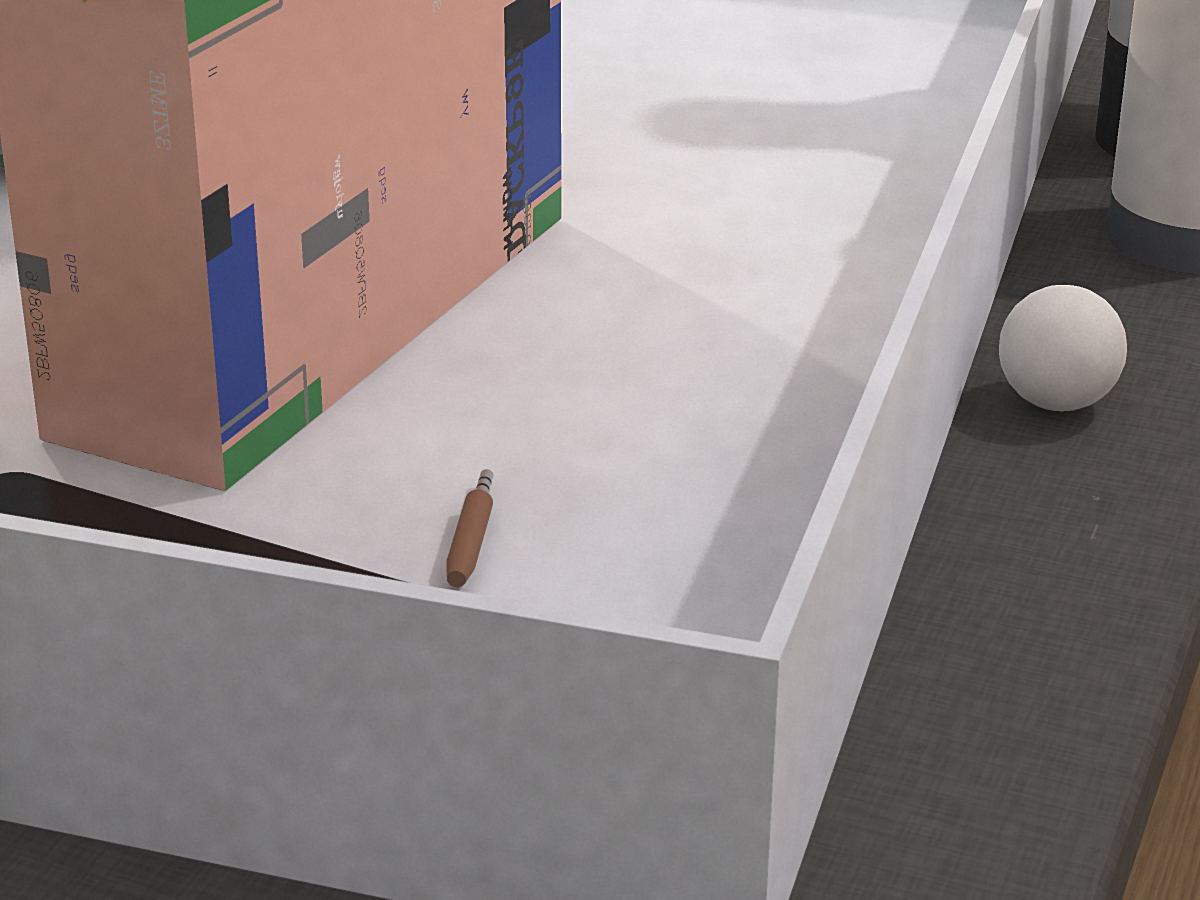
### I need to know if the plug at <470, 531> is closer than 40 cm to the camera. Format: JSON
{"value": false}

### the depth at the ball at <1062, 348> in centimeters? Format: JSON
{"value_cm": 64.3}

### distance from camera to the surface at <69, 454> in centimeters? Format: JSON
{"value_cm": 63.5}

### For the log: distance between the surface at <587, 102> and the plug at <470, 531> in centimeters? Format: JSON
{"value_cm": 30.4}

